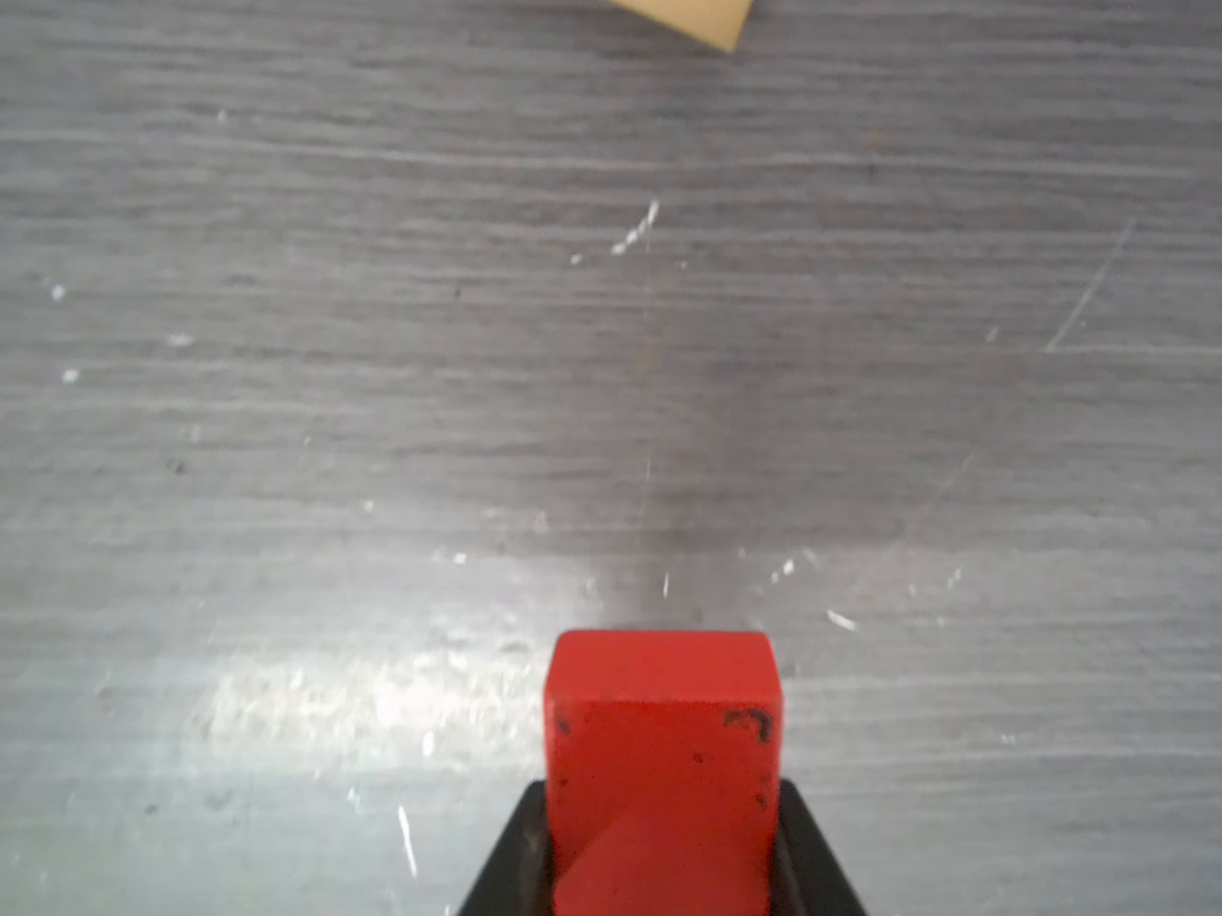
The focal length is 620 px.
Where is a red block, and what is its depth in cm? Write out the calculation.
Location: (660, 707)
Edge pixels: (549, 818), (776, 818)
Apparent span = 776 − 549 = 227 px
Real span ≈ 3.0 cm
Distance from the camera = focal length × real span / apparent span = 620 × 3.0 / 227 = 8.2 cm
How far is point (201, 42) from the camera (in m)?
0.11
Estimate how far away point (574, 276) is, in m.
0.12
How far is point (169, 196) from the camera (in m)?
0.11
